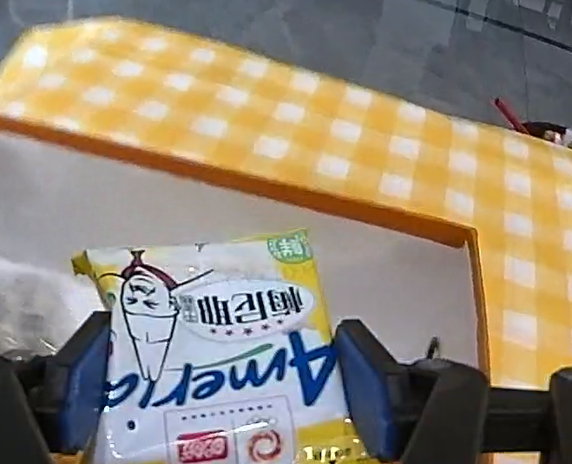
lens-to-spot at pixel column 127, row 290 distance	14.5 centimeters.
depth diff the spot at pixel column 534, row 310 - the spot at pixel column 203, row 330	31.8 centimeters.
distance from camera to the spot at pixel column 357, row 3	199.1 centimeters.
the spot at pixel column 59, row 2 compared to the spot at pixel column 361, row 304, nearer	The spot at pixel column 361, row 304.
